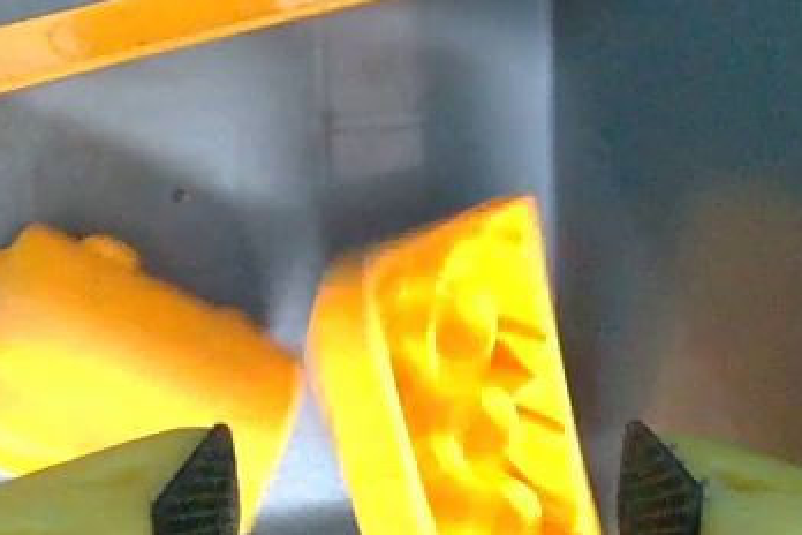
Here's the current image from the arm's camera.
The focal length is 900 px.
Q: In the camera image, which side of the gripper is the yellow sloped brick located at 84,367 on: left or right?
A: Left
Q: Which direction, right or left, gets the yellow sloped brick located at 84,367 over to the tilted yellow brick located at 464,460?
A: Right
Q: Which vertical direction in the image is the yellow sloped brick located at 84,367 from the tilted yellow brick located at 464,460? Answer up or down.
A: Up
